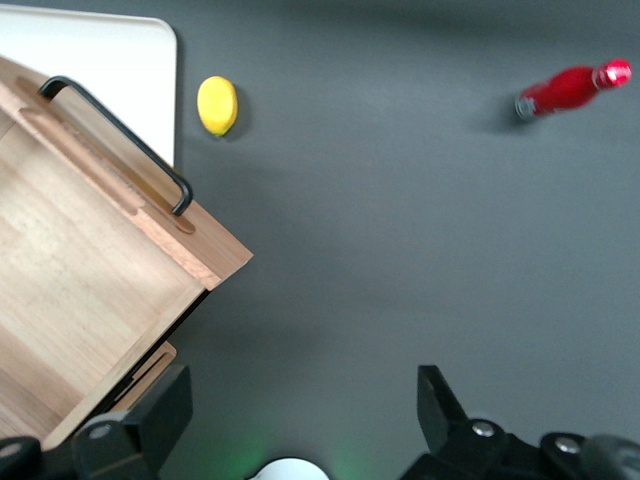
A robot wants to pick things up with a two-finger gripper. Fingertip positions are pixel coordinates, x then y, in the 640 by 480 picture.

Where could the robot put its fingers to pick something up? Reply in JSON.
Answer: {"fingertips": [[194, 113], [248, 103]]}

